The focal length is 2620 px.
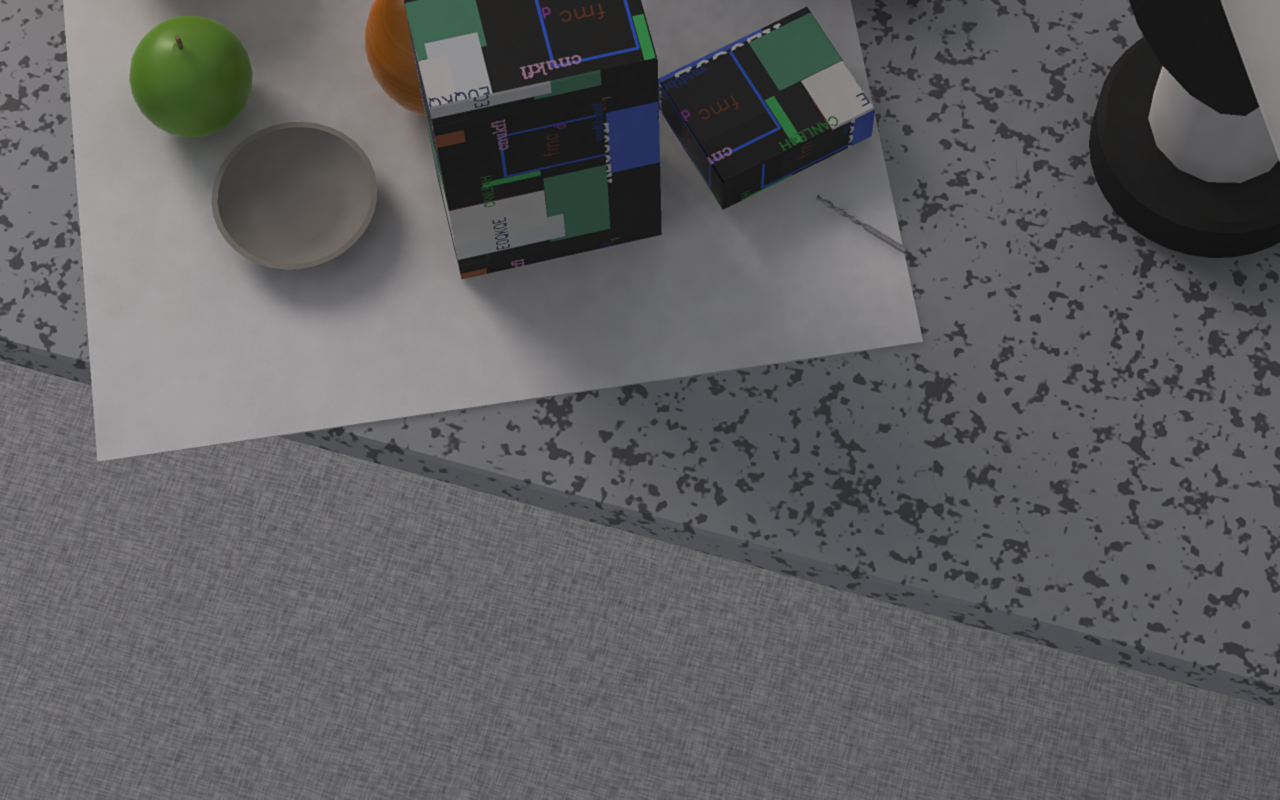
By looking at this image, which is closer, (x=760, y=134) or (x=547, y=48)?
(x=547, y=48)

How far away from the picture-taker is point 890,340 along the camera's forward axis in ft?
4.184

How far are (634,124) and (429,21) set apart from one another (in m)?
0.106

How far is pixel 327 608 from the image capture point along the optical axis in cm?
212.2

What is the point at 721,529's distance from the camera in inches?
48.82

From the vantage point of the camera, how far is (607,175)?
1229 millimetres

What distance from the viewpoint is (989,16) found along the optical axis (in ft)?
4.420

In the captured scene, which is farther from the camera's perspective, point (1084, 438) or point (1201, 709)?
point (1201, 709)

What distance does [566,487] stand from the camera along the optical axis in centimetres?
125.0

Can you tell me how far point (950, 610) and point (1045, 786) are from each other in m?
0.859

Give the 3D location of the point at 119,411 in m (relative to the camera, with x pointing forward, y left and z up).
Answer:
(1.268, 0.252, -0.006)

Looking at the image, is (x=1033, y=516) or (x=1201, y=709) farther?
(x=1201, y=709)

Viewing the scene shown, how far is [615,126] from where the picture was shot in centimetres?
118.8

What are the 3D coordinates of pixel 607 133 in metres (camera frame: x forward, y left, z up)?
(1.192, 0.015, 0.121)

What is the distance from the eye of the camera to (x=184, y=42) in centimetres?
128.3

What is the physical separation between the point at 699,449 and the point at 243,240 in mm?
249

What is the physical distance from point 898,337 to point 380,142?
0.279m
